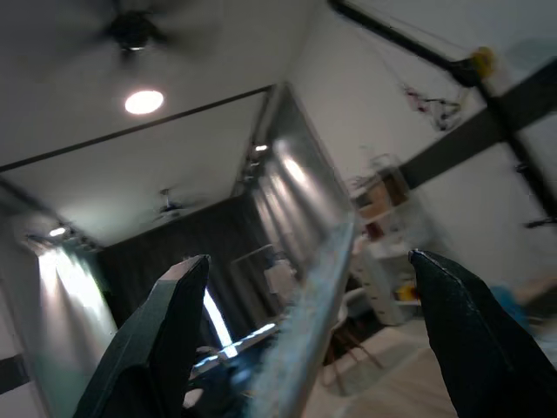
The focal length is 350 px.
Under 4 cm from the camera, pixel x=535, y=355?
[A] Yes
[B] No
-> [B] No
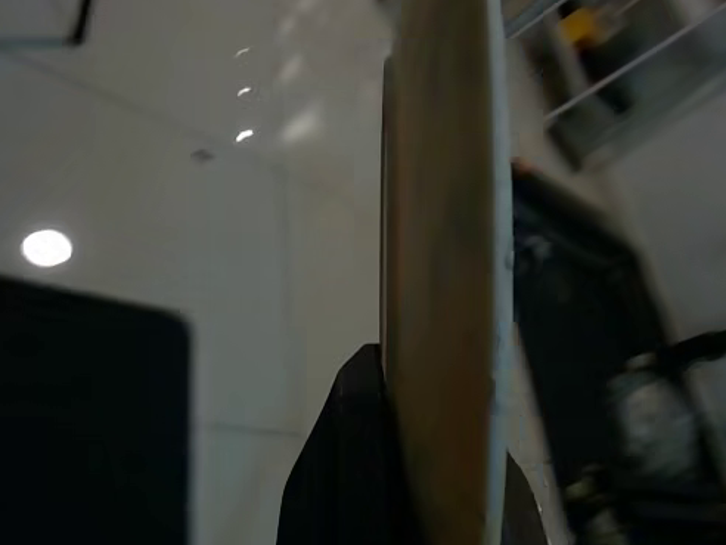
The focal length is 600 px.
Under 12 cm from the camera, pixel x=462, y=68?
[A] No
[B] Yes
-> [B] Yes
